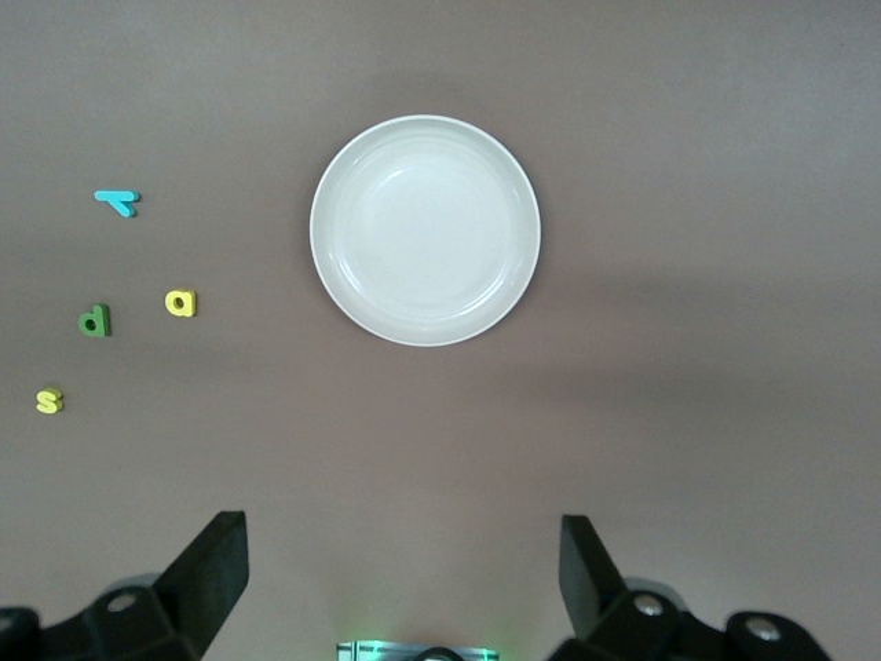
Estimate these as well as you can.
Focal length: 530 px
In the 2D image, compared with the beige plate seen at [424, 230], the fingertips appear lower.
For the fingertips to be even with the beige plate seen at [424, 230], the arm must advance 12.9 in.
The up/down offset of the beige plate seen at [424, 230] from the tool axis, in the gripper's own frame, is 4.5 in up.
